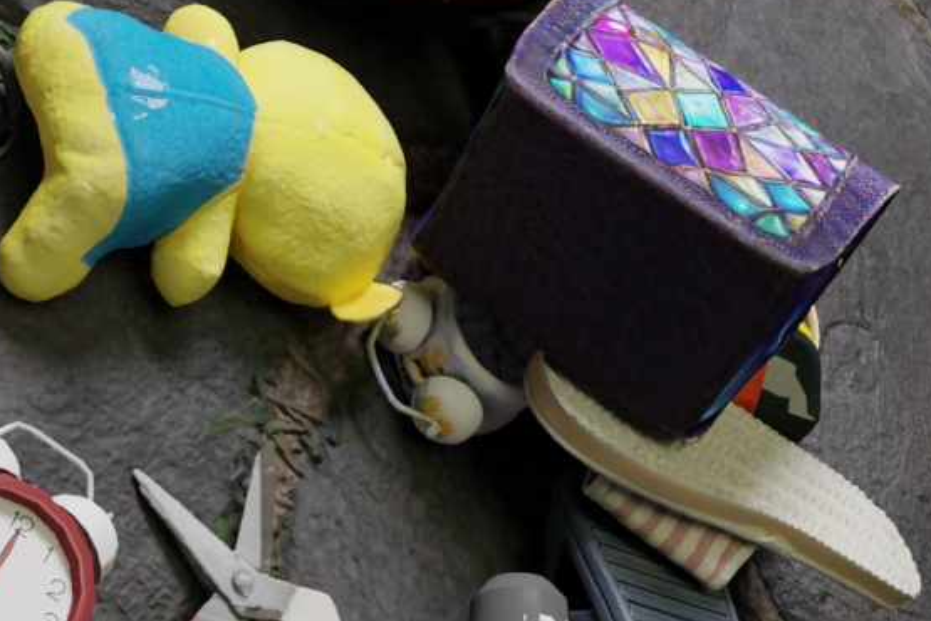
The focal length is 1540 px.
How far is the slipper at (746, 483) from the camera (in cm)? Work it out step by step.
Edge pixels: (525, 386), (913, 558)
True span across the line of sight ≈ 22.2 cm
Apparent span = √((913 − 525)² + (558 − 386)²) = 424 px
Distance from the camera = focal length × true span ÷ apparent span = 1540 × 22.2 ÷ 424 = 80.6 cm
